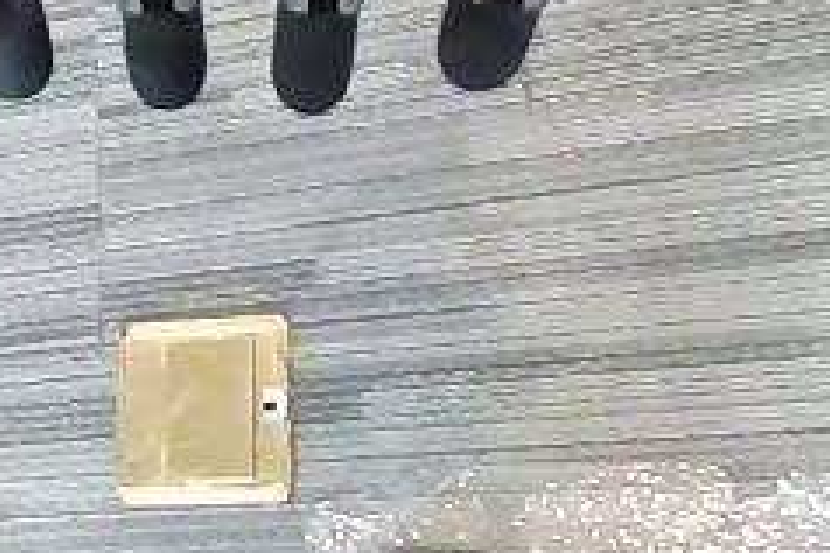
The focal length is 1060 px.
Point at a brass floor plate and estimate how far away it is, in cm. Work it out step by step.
Location: (208, 411)
Edges: (203, 316), (203, 502)
Apparent size = 502 - 316 = 186 px
Real size ≈ 11.1 cm
Distance = focal length × real size / apparent size = 1060 × 11.1 / 186 = 63.3 cm
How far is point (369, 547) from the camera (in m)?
0.61
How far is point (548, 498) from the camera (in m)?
0.59
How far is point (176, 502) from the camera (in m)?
0.64
